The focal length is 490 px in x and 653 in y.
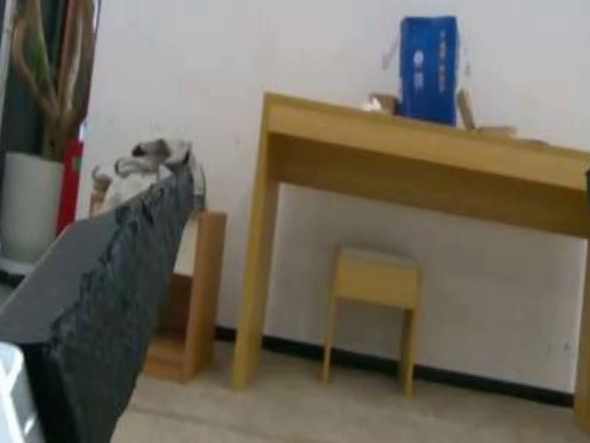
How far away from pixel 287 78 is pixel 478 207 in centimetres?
94.1

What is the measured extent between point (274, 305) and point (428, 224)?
0.74 m

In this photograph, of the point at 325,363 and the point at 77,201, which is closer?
the point at 325,363

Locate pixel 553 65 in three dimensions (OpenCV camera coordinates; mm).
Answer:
(1146, -518, 2008)

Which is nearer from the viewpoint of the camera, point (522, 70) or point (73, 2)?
point (522, 70)

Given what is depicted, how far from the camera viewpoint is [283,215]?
2.21m

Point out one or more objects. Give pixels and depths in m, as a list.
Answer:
- wooden desk (434, 156): 1.692 m

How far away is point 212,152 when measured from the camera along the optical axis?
7.383 feet

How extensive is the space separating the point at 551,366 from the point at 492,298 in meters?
0.33

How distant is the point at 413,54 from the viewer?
1.73 meters

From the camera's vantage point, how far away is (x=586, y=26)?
78.12 inches

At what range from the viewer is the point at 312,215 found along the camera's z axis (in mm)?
2188

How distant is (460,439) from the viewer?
1.58 m

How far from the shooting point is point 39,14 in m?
2.69

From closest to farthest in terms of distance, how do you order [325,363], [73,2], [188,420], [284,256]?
[188,420]
[325,363]
[284,256]
[73,2]

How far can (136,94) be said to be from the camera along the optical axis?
2.31 metres

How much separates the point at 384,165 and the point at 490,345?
2.505 ft

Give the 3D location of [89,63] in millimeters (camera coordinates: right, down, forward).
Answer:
(-1022, -601, 2557)
